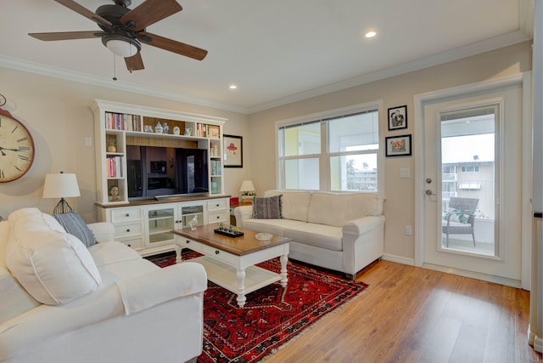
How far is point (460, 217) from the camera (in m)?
3.00
